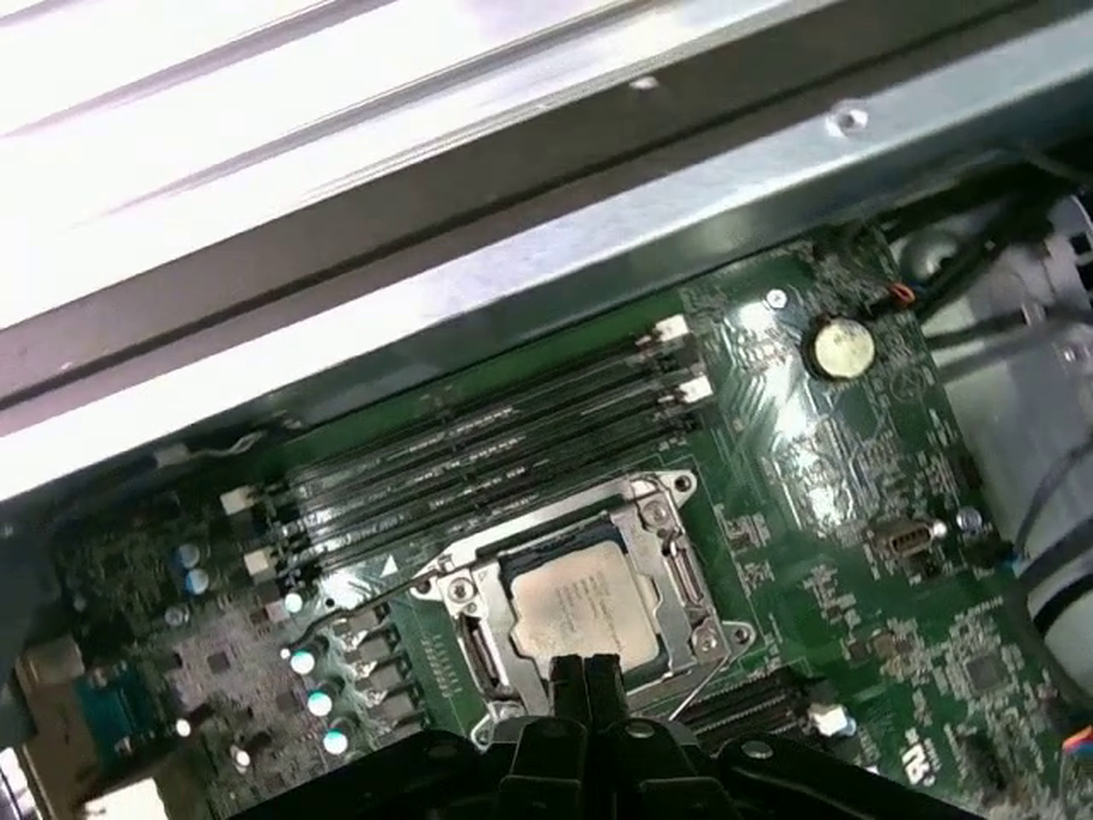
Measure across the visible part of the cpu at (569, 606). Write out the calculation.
True size ≈ 4.7 cm
Endpoints: (513, 609), (655, 603)
Size in pixels = √((655 - 513)² + (609 - 603)²) = 142 px
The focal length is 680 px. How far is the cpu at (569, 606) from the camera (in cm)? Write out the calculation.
Distance from the camera = focal length × true size / size in pixels = 680 × 4.7 / 142 = 22.5 cm
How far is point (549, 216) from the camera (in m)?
0.08
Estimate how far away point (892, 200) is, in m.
0.23
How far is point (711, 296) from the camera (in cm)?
23.1
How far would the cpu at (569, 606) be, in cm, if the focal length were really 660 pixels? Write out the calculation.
Distance from the camera = focal length × true size / size in pixels = 660 × 4.7 / 142 = 21.8 cm
